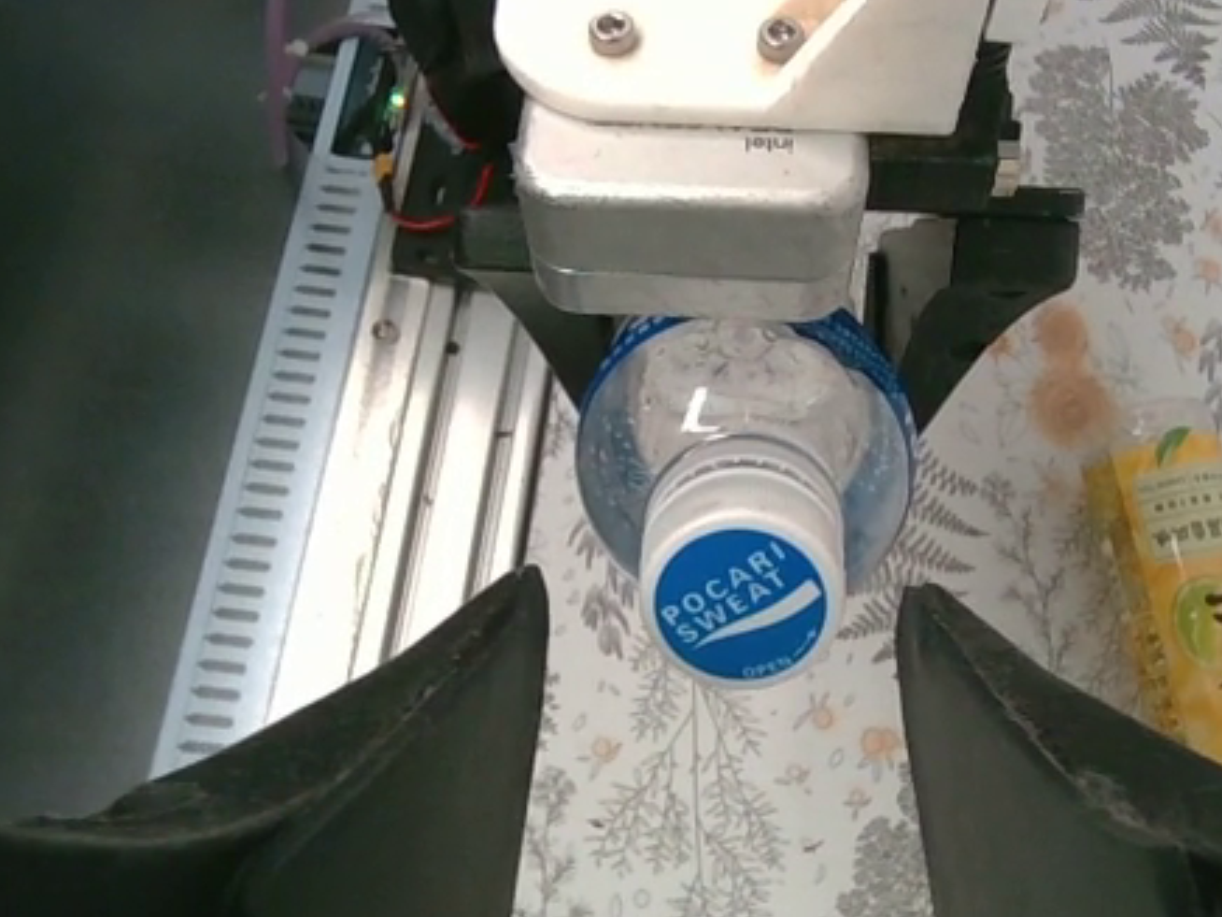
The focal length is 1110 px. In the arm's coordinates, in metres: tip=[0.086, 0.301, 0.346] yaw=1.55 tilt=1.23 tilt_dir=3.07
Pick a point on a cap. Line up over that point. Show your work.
Cap: at (744, 573)
Going straight down, the gripper lands at: (713, 617)
Error right in the picture ≈ 0.003 m
Error up in the picture ≈ 0.006 m
Picture right, in the arm's axes = (cos(yaw), sin(yaw)) = (cos(1.55), sin(1.55)) = (0.021, 1.000)
Picture up, in the arm's axes = (-sin(yaw), cos(yaw)) = (-1.000, 0.021)
Move = error right × picture right + error up × picture up = 0.003 × (0.021, 1.000) + 0.006 × (-1.000, 0.021) = (-0.006, 0.003) m
Goal = tip + move = (0.086, 0.301) + (-0.006, 0.003) = (0.080, 0.304) m
Distance to move = √((-0.006)² + 0.003²) = 0.007 m
Already lined up (within 0.02 m)? 0.007 < 0.02, so yes
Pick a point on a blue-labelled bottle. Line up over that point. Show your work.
Blue-labelled bottle: at (744, 447)
Going straight down, the gripper lands at: (713, 617)
Error right in the picture ≈ 0.004 m
Error up in the picture ≈ 0.028 m
Picture right, in the arm's axes = (cos(yaw), sin(yaw)) = (cos(1.55), sin(1.55)) = (0.021, 1.000)
Picture up, in the arm's axes = (-sin(yaw), cos(yaw)) = (-1.000, 0.021)
Move = error right × picture right + error up × picture up = 0.004 × (0.021, 1.000) + 0.028 × (-1.000, 0.021) = (-0.028, 0.005) m
Goal = tip + move = (0.086, 0.301) + (-0.028, 0.005) = (0.058, 0.306) m
Distance to move = √((-0.028)² + 0.005²) = 0.028 m
Already lined up (within 0.02 m)? 0.028 ≥ 0.02, so no
